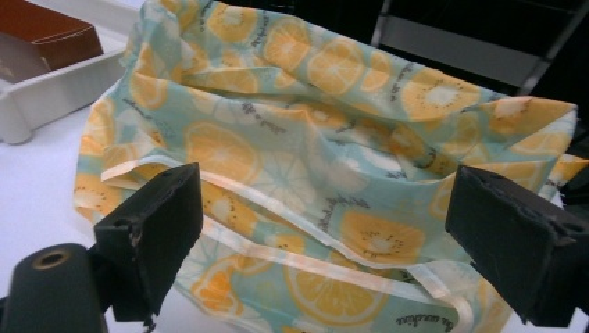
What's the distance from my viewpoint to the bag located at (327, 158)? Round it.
about 14 centimetres
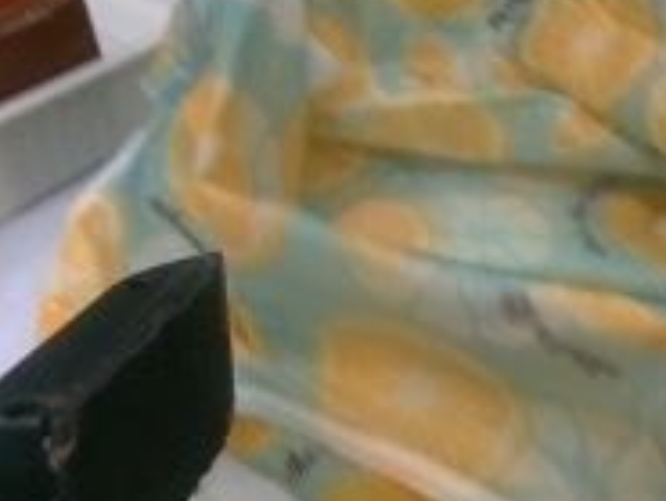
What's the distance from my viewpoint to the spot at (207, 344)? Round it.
about 9 centimetres
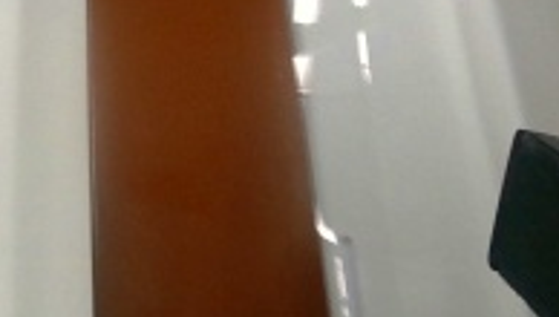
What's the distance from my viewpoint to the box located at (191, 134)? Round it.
about 14 centimetres
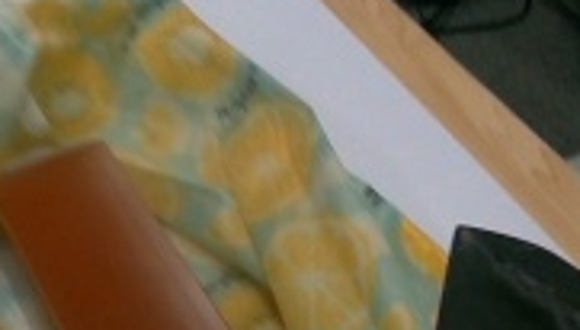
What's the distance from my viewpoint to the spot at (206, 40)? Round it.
about 29 centimetres
